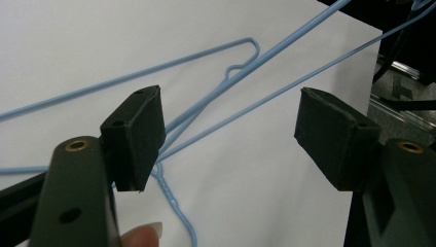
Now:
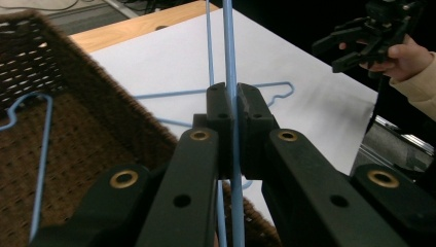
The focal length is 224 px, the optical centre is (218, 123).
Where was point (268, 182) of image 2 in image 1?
on the gripper
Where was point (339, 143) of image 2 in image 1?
hidden
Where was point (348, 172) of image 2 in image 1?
hidden
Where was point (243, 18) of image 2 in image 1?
out of view
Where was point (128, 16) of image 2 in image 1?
out of view
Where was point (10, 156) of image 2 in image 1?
out of view
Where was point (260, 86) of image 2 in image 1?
[205, 55]
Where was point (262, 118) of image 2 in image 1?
on the gripper
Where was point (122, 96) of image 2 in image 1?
out of view
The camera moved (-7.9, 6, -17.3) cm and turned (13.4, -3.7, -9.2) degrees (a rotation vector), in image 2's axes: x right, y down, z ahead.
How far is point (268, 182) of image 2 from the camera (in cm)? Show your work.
In image 1: it moves with the camera, so can't triangulate
Depth ≈ 8.6 cm
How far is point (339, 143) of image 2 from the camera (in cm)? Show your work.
In image 1: hidden, so can't triangulate
Depth ≈ 42.8 cm
